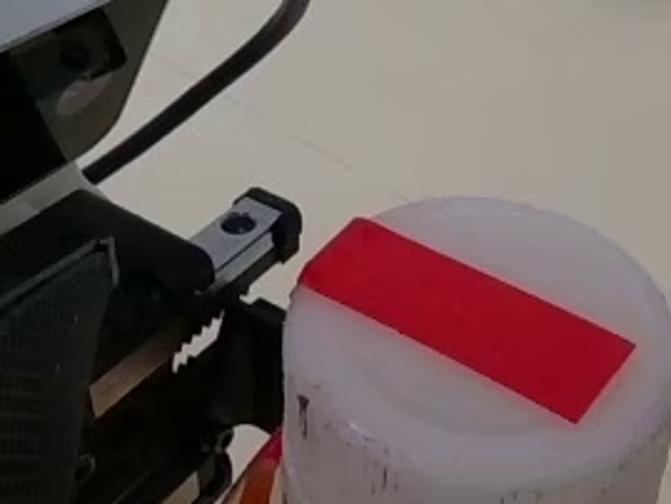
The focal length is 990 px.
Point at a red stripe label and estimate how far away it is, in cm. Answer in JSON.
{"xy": [517, 338], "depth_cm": 9.3}
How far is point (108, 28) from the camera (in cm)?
13.2
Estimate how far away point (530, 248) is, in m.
0.103
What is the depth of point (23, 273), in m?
0.085
